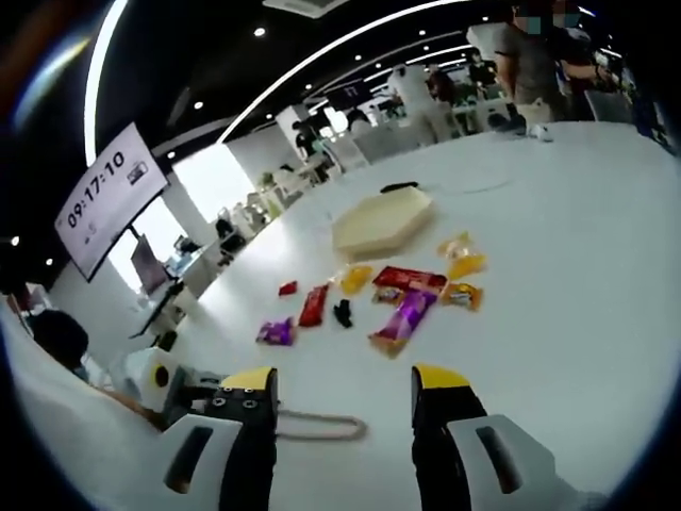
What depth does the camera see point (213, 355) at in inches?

14.3 inches

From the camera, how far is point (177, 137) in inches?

114.9 inches

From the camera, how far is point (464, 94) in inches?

78.7 inches

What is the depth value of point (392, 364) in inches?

8.0 inches

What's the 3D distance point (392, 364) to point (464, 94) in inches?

129.4 inches

